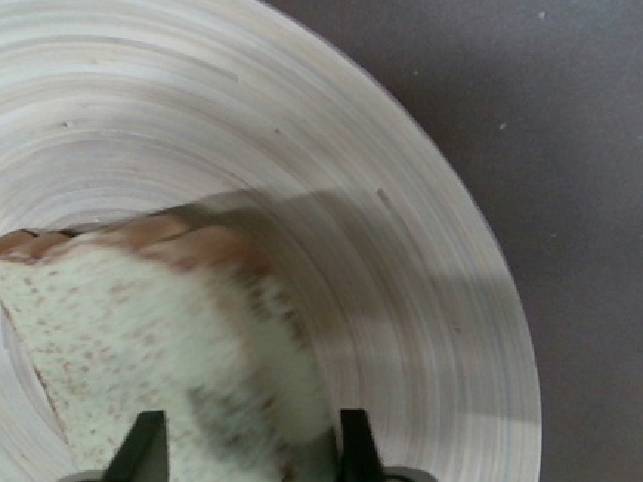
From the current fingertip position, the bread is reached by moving 2.7 centimetres left, 3.9 centimetres up and 0.6 centimetres back.
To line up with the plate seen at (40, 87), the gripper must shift left.
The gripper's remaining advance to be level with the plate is 3.9 centimetres.
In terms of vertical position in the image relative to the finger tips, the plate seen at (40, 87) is further up.
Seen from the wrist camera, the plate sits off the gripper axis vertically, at 10.3 centimetres up.
